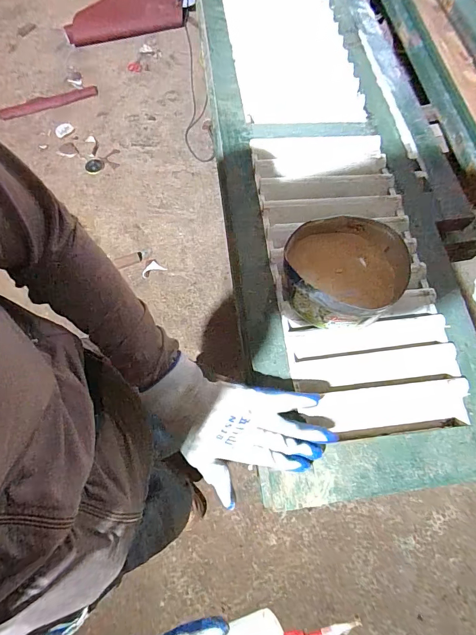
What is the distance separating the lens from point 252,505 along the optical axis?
114.5 cm

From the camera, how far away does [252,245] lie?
53.0 cm

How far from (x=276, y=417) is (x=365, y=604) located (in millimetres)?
1015

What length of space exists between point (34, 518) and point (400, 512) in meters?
1.191

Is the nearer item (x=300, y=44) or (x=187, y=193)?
(x=300, y=44)

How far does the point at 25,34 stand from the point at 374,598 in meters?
3.048

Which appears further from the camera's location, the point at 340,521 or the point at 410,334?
the point at 340,521

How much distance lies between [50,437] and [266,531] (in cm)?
104.7

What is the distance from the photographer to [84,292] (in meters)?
0.336

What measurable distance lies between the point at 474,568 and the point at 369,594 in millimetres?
327

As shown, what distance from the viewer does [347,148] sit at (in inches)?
23.25

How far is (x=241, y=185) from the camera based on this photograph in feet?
1.832

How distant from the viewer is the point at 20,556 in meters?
0.247

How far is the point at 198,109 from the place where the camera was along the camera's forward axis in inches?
71.49

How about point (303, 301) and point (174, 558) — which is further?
point (174, 558)

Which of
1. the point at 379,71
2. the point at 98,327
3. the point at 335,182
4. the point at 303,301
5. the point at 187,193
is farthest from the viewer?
the point at 187,193

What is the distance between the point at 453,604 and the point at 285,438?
3.635 feet

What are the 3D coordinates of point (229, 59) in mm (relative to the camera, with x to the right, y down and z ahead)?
(-16, -477, 654)

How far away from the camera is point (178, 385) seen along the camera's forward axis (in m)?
0.357

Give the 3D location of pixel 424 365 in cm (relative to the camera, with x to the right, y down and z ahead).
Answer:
(24.5, 6.3, 46.5)

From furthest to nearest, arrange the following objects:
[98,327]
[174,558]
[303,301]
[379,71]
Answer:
[174,558]
[379,71]
[303,301]
[98,327]

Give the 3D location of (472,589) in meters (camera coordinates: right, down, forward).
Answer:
(0.694, 0.804, 1.046)

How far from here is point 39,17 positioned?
204.3cm
